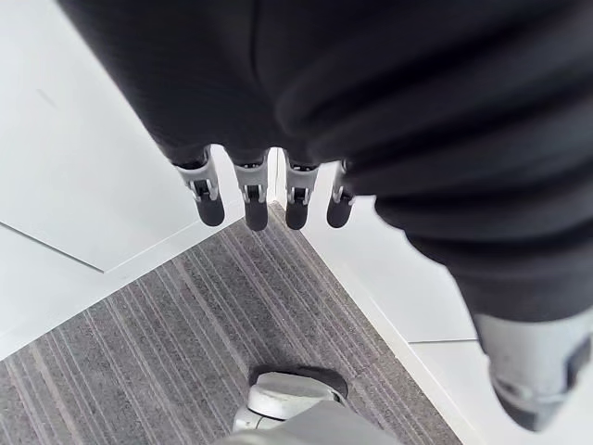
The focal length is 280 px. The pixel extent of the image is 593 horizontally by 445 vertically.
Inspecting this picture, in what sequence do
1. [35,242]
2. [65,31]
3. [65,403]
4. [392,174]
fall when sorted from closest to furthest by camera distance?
1. [392,174]
2. [65,31]
3. [35,242]
4. [65,403]

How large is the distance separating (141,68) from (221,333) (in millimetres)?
560

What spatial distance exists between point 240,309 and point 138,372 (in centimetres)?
21.1

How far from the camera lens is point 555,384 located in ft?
0.278

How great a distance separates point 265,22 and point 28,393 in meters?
0.746

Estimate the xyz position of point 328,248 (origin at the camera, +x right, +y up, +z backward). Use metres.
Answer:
(0.054, -0.039, -0.591)

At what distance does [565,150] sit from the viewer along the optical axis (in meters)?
0.051

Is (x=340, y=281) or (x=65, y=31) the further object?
(x=340, y=281)

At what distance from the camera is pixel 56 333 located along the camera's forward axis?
53.7 cm

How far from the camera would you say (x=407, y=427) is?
0.544m

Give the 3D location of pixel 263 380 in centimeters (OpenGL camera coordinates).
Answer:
(-7.1, -27.4, -51.4)

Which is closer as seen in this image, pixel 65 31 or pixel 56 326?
pixel 65 31

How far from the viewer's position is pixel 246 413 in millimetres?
497

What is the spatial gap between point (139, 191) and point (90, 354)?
0.373 meters

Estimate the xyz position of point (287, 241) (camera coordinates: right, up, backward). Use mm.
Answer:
(-34, -25, -629)

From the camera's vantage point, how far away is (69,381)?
512mm

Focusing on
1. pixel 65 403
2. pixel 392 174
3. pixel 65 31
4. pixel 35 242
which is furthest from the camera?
pixel 65 403

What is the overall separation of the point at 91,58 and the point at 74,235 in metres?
0.248

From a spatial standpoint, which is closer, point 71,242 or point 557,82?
point 557,82

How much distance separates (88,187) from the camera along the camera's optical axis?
312 millimetres

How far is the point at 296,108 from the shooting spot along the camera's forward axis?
6.5 centimetres

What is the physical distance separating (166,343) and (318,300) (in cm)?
30.6

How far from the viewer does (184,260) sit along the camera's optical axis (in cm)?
60.0
